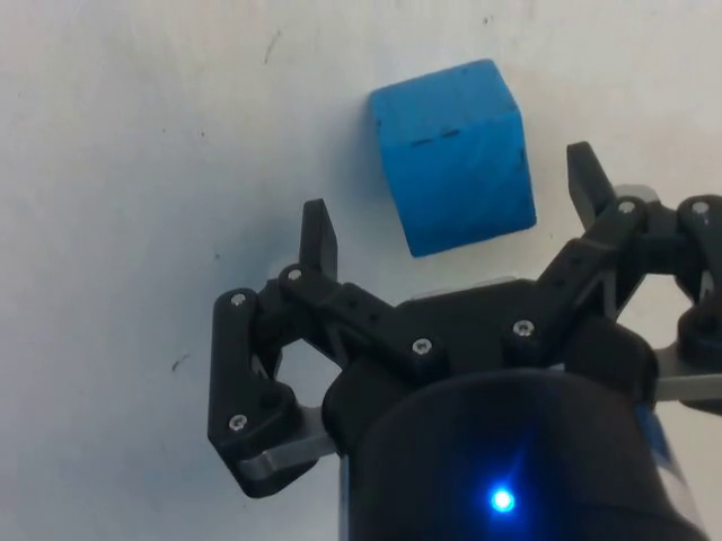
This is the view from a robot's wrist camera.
Q1. How wide is the blue cube seen at x=454, y=157, so I know how far to open the claw? Round it.
A1. about 5 centimeters

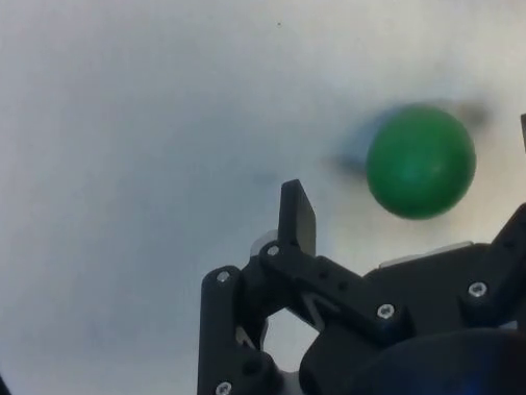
Q2. How wide is the ball seen at x=421, y=163, so I know how far to open the claw? Round it.
A2. about 4 centimeters

